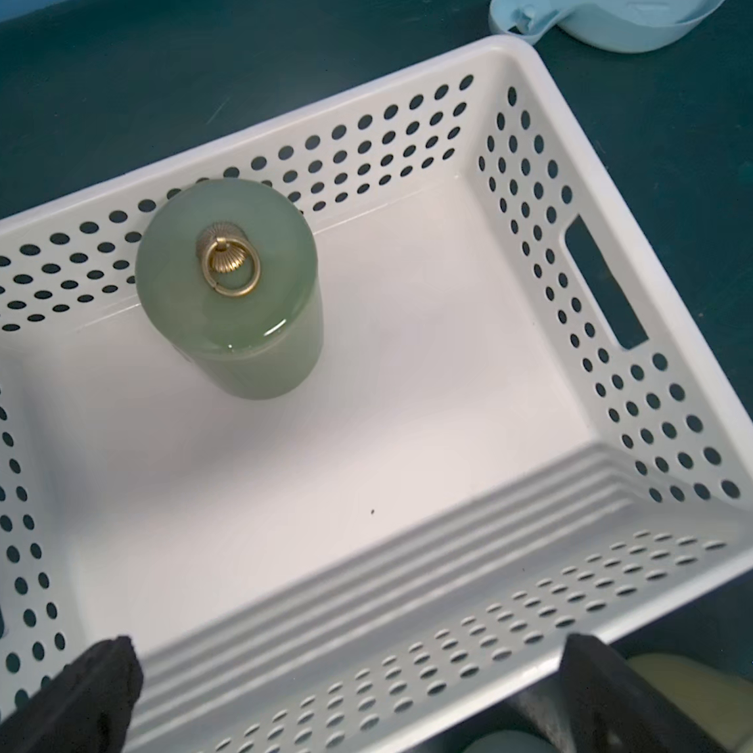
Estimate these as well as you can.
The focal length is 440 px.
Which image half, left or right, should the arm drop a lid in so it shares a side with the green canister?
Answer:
left
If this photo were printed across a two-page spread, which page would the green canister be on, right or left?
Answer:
left
